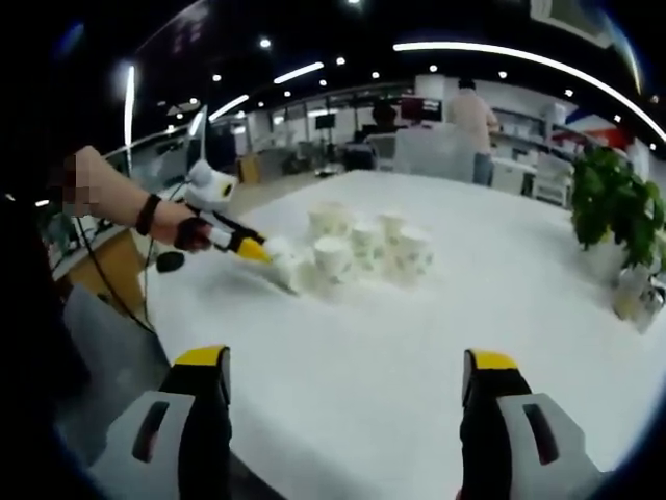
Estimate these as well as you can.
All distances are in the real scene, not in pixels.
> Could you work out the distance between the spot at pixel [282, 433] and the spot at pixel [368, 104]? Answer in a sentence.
The actual distance between the spot at pixel [282, 433] and the spot at pixel [368, 104] is close to 5.55 m.
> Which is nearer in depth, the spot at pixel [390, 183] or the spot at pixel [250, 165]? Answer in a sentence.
Of the spot at pixel [390, 183] and the spot at pixel [250, 165], the shallower in depth is the spot at pixel [390, 183].
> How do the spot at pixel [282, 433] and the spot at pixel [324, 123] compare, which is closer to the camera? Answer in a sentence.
Comparing the spot at pixel [282, 433] and the spot at pixel [324, 123], the smaller distance from the camera belongs to the spot at pixel [282, 433].
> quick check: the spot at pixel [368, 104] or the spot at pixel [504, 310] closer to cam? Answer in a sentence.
Weighing the spot at pixel [368, 104] against the spot at pixel [504, 310] for camera distance, the nearer is the spot at pixel [504, 310].
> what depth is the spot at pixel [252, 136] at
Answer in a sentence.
By my estimate, the spot at pixel [252, 136] is 4.69 m from the camera.
